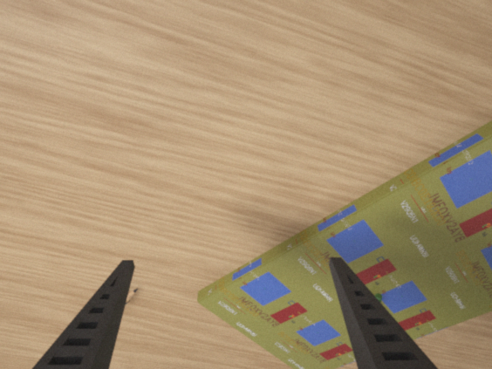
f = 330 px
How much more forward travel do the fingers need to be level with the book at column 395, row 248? Approximately 5.3 centimetres.
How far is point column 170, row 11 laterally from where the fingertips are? 2.6 centimetres to the left.
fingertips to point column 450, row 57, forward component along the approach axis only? Approximately 6.2 centimetres.
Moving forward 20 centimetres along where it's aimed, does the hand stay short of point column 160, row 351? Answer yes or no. No.
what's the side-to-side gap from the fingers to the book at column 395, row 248 10.4 centimetres to the right.
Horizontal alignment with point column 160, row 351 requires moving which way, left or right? Left.
